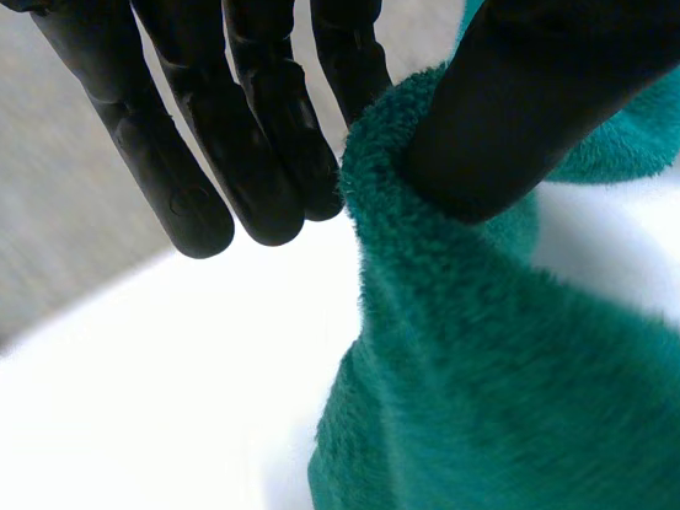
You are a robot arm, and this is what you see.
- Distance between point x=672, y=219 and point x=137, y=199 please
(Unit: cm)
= 66.0
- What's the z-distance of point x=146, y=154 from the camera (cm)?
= 11.7
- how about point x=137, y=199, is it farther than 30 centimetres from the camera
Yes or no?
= yes
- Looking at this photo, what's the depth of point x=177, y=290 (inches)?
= 22.9
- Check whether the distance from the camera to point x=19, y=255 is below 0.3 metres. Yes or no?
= no
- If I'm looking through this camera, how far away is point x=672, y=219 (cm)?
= 42.6
